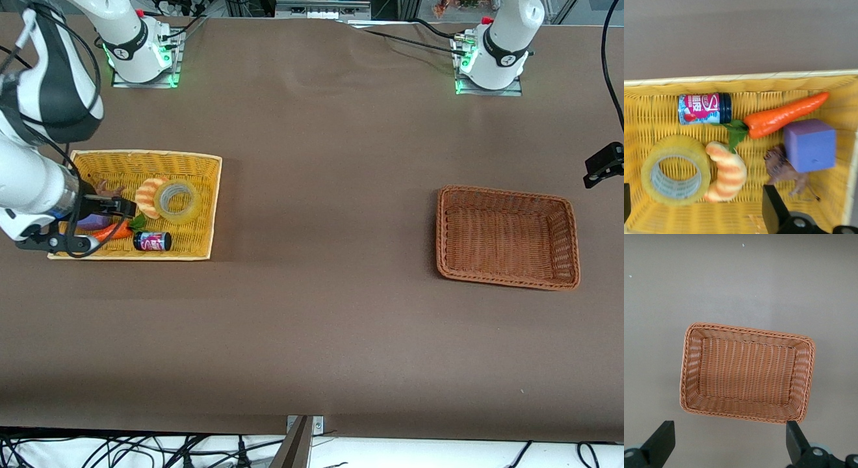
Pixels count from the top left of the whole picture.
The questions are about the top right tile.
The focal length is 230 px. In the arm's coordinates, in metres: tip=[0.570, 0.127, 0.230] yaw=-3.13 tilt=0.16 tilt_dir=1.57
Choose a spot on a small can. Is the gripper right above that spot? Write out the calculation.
Small can: pixel (704, 109)
Spot straight below the gripper: (705, 116)
Error right in the picture: about 0.000 m
Error up in the picture: about 0.009 m
Picture right, in the arm's axes = (cos(yaw), sin(yaw)) = (cos(-3.13), sin(-3.13)) = (-1.000, -0.012)
Picture up, in the arm's axes = (-sin(yaw), cos(yaw)) = (0.012, -1.000)
Move = error right * picture right + error up * picture up = 0.000 * (-1.000, -0.012) + 0.009 * (0.012, -1.000) = (0.000, -0.009) m
Goal = tip + move = (0.570, 0.127) + (0.000, -0.009) = (0.570, 0.118) m
Distance to move = sqrt(0.000^2 + (-0.009)^2) = 0.009 m
Lined up (within 0.02 m)? 0.009 < 0.02, so yes
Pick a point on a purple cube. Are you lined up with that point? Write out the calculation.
Purple cube: pixel (808, 145)
Spot straight below the gripper: (705, 116)
Error right in the picture: about 0.155 m
Error up in the picture: about -0.045 m
Picture right, in the arm's axes = (cos(yaw), sin(yaw)) = (cos(-3.13), sin(-3.13)) = (-1.000, -0.012)
Picture up, in the arm's axes = (-sin(yaw), cos(yaw)) = (0.012, -1.000)
Move = error right * picture right + error up * picture up = 0.155 * (-1.000, -0.012) + (-0.045) * (0.012, -1.000) = (-0.156, 0.043) m
Goal = tip + move = (0.570, 0.127) + (-0.156, 0.043) = (0.414, 0.170) m
Distance to move = sqrt((-0.156)^2 + 0.043^2) = 0.162 m
Lined up (within 0.02 m)? 0.162 >= 0.02, so no
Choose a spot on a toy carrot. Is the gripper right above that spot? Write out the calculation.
Toy carrot: pixel (782, 118)
Spot straight below the gripper: (705, 116)
Error right in the picture: about 0.120 m
Error up in the picture: about -0.011 m
Picture right, in the arm's axes = (cos(yaw), sin(yaw)) = (cos(-3.13), sin(-3.13)) = (-1.000, -0.012)
Picture up, in the arm's axes = (-sin(yaw), cos(yaw)) = (0.012, -1.000)
Move = error right * picture right + error up * picture up = 0.120 * (-1.000, -0.012) + (-0.011) * (0.012, -1.000) = (-0.120, 0.010) m
Goal = tip + move = (0.570, 0.127) + (-0.120, 0.010) = (0.450, 0.137) m
Distance to move = sqrt((-0.120)^2 + 0.010^2) = 0.120 m
Lined up (within 0.02 m)? 0.120 >= 0.02, so no
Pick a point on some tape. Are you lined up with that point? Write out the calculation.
Tape: pixel (676, 169)
Spot straight below the gripper: (705, 116)
Error right in the picture: about -0.056 m
Error up in the picture: about -0.121 m
Picture right, in the arm's axes = (cos(yaw), sin(yaw)) = (cos(-3.13), sin(-3.13)) = (-1.000, -0.012)
Picture up, in the arm's axes = (-sin(yaw), cos(yaw)) = (0.012, -1.000)
Move = error right * picture right + error up * picture up = -0.056 * (-1.000, -0.012) + (-0.121) * (0.012, -1.000) = (0.055, 0.122) m
Goal = tip + move = (0.570, 0.127) + (0.055, 0.122) = (0.625, 0.249) m
Distance to move = sqrt(0.055^2 + 0.122^2) = 0.134 m
Lined up (within 0.02 m)? 0.134 >= 0.02, so no
